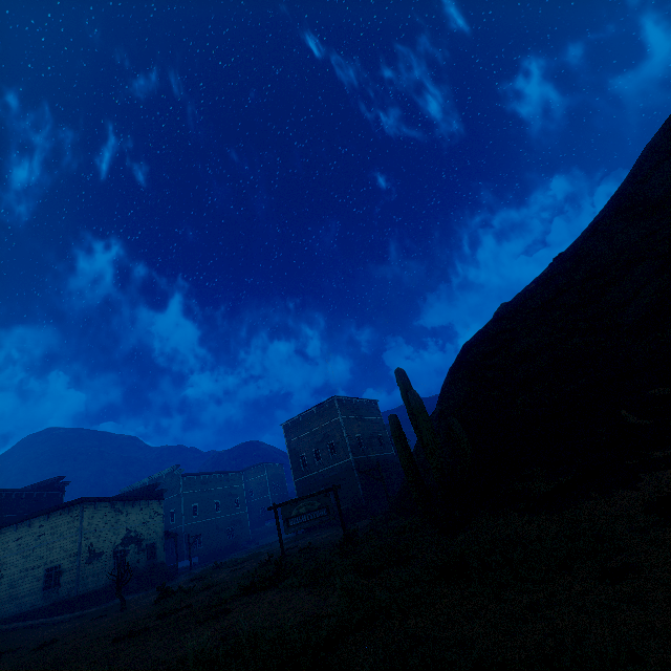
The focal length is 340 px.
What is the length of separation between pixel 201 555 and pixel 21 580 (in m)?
23.4

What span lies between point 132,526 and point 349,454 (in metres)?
20.6

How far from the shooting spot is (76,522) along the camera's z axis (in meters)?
25.7

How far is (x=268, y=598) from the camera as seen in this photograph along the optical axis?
7.27 metres

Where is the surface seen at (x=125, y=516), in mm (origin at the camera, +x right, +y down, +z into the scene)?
(-18699, 16088, 29844)

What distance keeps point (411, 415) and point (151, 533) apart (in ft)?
115

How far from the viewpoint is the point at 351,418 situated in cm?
3438

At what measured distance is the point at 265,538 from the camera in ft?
185

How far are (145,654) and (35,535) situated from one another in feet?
98.2

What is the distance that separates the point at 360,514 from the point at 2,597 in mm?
26622

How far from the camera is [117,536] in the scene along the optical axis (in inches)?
1120

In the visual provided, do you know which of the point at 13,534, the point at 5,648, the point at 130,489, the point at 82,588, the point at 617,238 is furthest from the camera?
the point at 130,489

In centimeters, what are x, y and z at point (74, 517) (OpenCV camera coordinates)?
(-2009, 1403, 2588)

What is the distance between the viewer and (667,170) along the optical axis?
11.2 meters

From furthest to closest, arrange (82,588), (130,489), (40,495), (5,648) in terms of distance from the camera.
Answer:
(130,489) > (40,495) > (82,588) > (5,648)

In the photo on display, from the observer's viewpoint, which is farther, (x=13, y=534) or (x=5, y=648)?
(x=13, y=534)

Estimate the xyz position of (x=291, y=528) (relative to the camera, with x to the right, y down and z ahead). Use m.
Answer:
(-1.94, 8.61, 14.94)

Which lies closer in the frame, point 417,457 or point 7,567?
point 417,457

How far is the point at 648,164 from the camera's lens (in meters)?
12.0

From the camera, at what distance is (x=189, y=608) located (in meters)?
9.33

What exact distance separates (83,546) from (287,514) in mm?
20996

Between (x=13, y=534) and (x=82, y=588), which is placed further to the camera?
(x=13, y=534)

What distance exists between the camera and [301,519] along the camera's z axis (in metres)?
15.0
